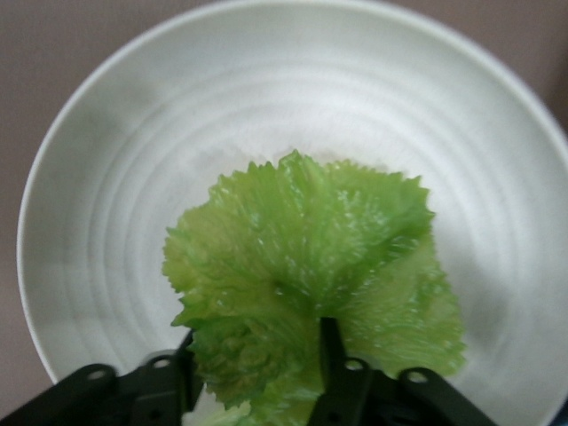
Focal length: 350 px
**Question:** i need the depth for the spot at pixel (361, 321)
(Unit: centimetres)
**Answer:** ~13.4 cm

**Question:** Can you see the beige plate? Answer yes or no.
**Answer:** yes

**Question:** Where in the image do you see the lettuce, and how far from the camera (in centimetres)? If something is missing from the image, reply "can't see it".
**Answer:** (311, 267), 13.1 cm

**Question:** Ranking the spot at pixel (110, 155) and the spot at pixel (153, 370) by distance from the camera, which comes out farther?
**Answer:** the spot at pixel (110, 155)

